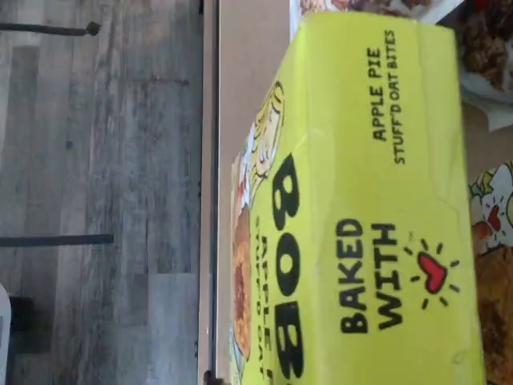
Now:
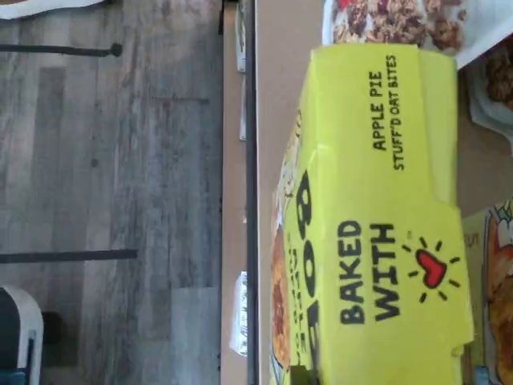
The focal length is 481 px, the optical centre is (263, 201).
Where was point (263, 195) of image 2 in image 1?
[224, 168]
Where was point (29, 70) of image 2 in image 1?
[2, 49]
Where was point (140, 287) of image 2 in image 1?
[116, 273]
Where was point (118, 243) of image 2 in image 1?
[93, 228]
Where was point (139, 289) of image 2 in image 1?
[115, 274]
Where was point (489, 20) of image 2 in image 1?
out of view
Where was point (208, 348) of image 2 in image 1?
[185, 335]
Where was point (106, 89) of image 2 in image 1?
[81, 69]
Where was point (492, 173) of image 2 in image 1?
[467, 148]
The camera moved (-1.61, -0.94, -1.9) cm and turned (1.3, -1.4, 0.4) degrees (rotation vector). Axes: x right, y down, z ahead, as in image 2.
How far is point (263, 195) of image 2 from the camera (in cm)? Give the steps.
Match in image 1: (224, 168)
Lens distortion: small
Corrected for the turn = (224, 168) rotated by (-1.3, 1.4, -0.4) degrees = (236, 179)
Parallax in x = 236 - 263 = -27 px
Pixels from centre = 236 - 263 = -27 px
Depth = (focal length * move right - pixels from centre * move ahead) / parallax = (481 * (-1.61) - (-27) * (-1.9)) / (-27) = (-774.41 - 51.3) / (-27) = -825.71 / (-27) = 30.6 cm
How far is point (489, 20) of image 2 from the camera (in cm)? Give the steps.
Match in image 1: out of view, so can't triangulate
Depth by eye ≈ 20.8 cm
